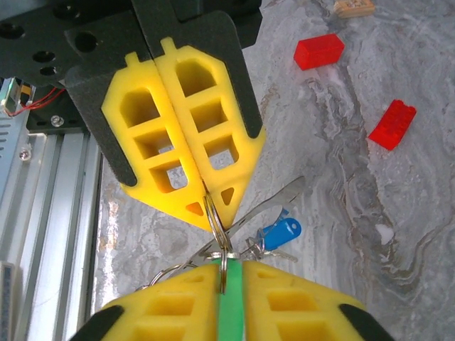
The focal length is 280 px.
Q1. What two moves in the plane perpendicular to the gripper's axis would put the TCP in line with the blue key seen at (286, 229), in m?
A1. Right: 0.056 metres, then down: 0.093 metres.

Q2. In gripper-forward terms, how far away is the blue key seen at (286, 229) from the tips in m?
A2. Roughly 0.149 metres.

